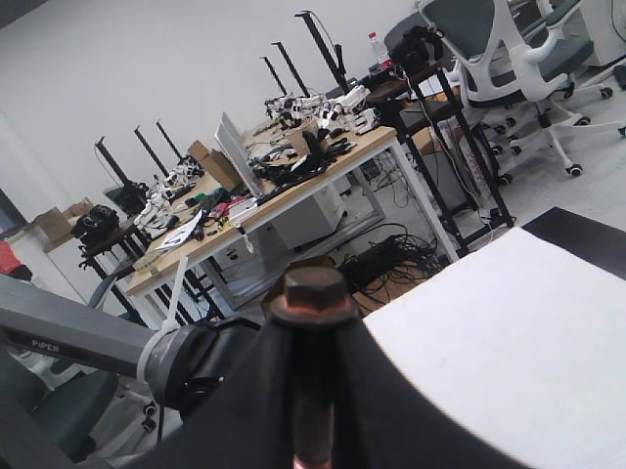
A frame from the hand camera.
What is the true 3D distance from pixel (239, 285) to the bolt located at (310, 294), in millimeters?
3402 mm
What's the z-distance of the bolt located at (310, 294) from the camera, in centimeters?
10.3 cm
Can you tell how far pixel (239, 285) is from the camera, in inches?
134.8 in
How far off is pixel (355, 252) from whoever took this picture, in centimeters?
293.9 cm
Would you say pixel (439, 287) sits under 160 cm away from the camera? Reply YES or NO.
YES
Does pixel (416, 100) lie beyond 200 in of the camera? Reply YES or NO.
NO
